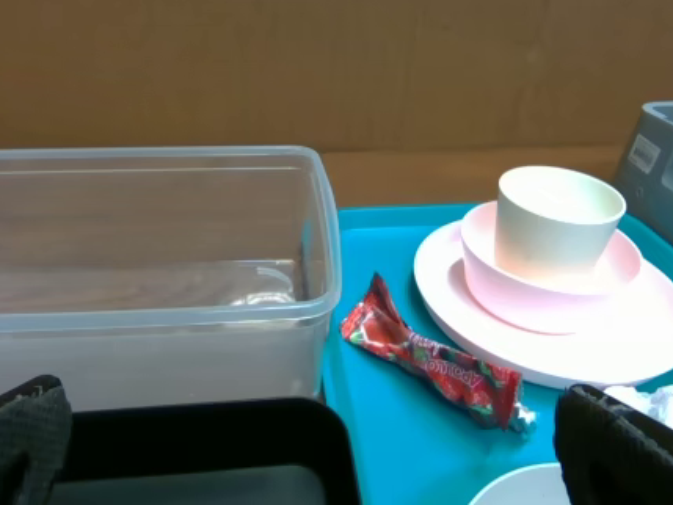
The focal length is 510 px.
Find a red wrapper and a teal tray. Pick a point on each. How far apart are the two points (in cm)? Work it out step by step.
Red wrapper: pixel (479, 385), depth ≈ 27.1 cm
Teal tray: pixel (430, 458), depth ≈ 26.5 cm
Offset across the image ≈ 4.6 cm
Depth offset = 27.1 − 26.5 = 0.6 cm
Distance = √(offset across the image² + depth offset²) = √(4.6² + 0.6²) = 4.6 cm
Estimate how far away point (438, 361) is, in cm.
29.0
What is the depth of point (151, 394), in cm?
25.1
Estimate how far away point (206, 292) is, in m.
0.383
